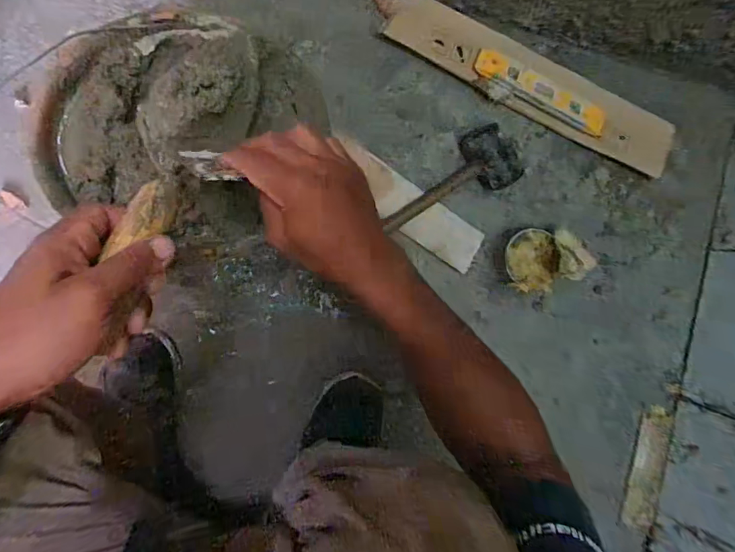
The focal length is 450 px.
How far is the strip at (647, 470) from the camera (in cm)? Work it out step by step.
Opposite edges: (661, 406), (634, 530)
Physical size ≈ 20.0 cm
Size in pixels = sqrt((661 - 634)^2 + (530 - 406)^2) = 127 px
Depth = focal length * physical size / size in pixels = 450 * 20.0 / 127 = 70.9 cm
